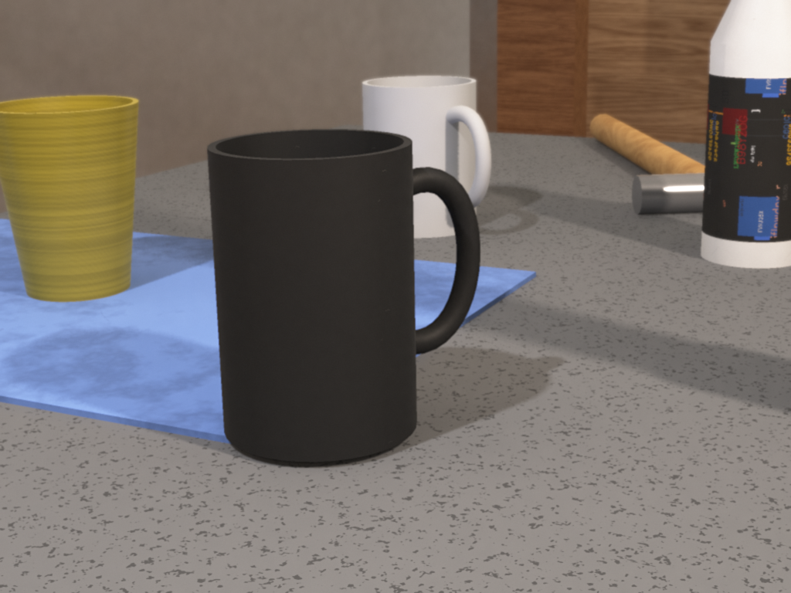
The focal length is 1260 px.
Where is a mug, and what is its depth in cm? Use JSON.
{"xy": [325, 288], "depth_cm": 43.4}
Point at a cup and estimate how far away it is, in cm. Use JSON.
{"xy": [70, 192], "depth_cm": 64.3}
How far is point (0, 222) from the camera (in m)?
0.865
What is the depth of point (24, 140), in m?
0.633
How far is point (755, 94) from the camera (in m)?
0.690
